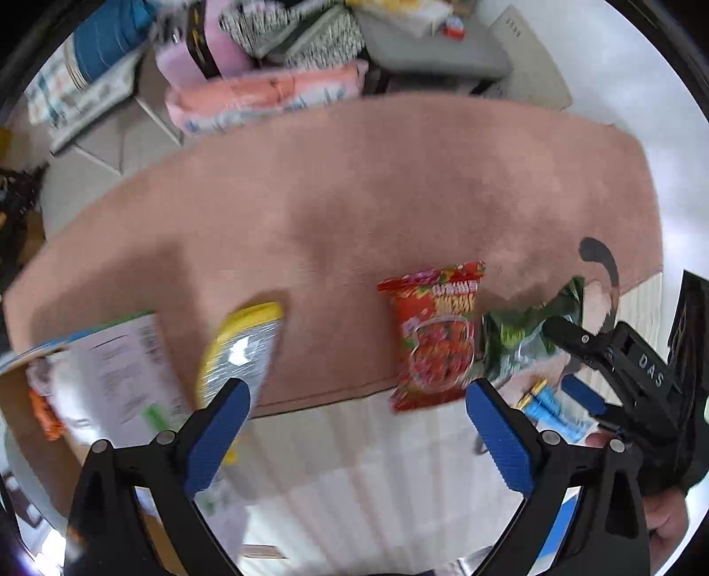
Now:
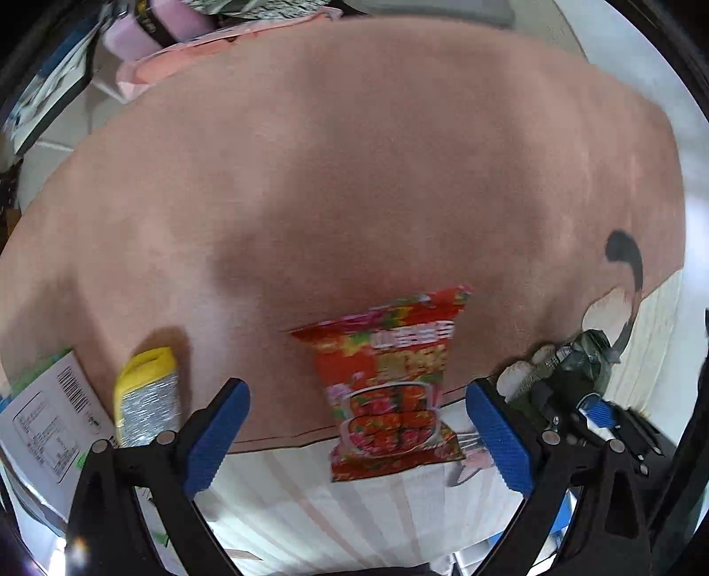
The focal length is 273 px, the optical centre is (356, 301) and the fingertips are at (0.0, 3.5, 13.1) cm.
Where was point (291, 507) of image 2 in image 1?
[338, 476]
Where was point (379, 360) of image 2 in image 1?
[437, 302]
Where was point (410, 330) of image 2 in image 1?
[453, 285]
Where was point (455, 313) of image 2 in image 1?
[478, 279]
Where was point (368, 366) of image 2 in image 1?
[430, 305]
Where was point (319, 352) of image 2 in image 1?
[398, 297]
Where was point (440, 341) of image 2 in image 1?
[471, 292]
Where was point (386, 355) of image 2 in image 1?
[440, 299]
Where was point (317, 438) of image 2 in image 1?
[378, 389]
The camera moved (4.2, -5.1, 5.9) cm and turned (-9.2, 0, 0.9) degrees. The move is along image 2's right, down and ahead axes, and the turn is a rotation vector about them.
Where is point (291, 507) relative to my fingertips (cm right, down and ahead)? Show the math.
Match in image 1: (338, 476)
Lens distortion: too large to triangulate
Estimated depth ≈ 17.7 cm
Right of the camera ≈ -5.5 cm
Down from the camera ≈ 17.5 cm
Offset = (right, down, depth) - fingertips = (-5.5, 17.5, 17.7) - (0.0, 3.5, 13.1) = (-5.5, 14.0, 4.6) cm
Is that point where the fingertips would close? no
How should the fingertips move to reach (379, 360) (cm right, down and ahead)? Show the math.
Match in image 1: (437, 302)
Lens distortion: small
With the camera's turn undone = (437, 302) rotated by (9.2, 0, -0.9) degrees = (438, 257)
Disparity in y = 257 - 360 = -103 px
Pixels from centre = 257 - 301 = -44 px
Depth = (focal length * move down - pixels from centre * move ahead) / disparity = (273 * (-5.1) - (-44) * 5.9) / (-103) = (-1392.3 - (-259.6)) / (-103) = -1132.7 / (-103) = 11.0 cm
Right of the camera = (x - centre x) * depth / focal length = (379 - 356) * 11.0 / 273 = 0.9 cm
Down from the camera = (y - centre y) * depth / focal length = (360 - 301) * 11.0 / 273 = 2.4 cm
Offset = (right, down, depth) - fingertips = (0.9, 2.4, 11.0) - (0.0, 3.5, 13.1) = (0.9, -1.1, -2.1) cm
Is that point where the fingertips would close? maybe
